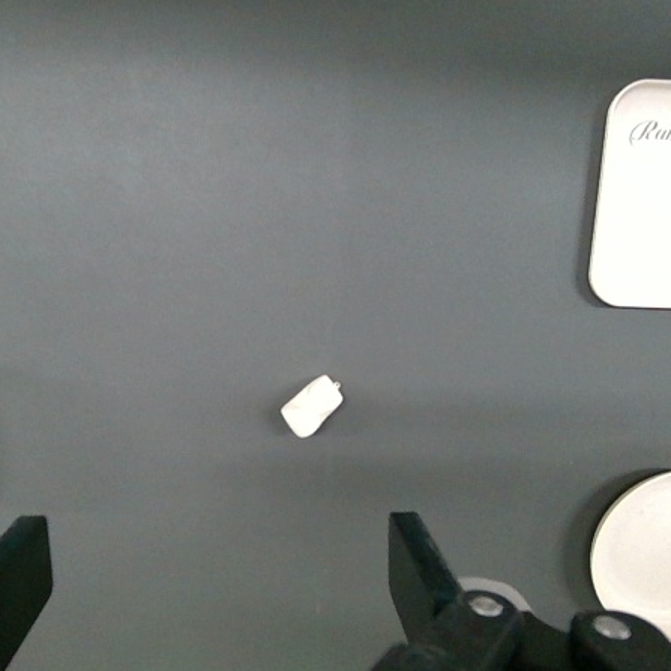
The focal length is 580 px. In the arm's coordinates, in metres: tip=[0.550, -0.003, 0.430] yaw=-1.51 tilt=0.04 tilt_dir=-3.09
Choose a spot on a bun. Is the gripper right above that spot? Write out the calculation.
Bun: at (314, 407)
Where the gripper would land: (248, 338)
Offset right in the picture ≈ 0.064 m
Offset up in the picture ≈ -0.067 m
Picture right, in the arm's axes = (cos(yaw), sin(yaw)) = (cos(-1.51), sin(-1.51)) = (0.061, -0.998)
Picture up, in the arm's axes = (-sin(yaw), cos(yaw)) = (0.998, 0.061)
Move = offset right × picture right + offset up × picture up = 0.064 × (0.061, -0.998) + (-0.067) × (0.998, 0.061) = (-0.063, -0.068) m
New position = tip + move = (0.550, -0.003) + (-0.063, -0.068) = (0.487, -0.071) m
Distance to move = √((-0.063)² + (-0.068)²) = 0.093 m
Lined up (within 0.02 m)? 0.093 ≥ 0.02, so no
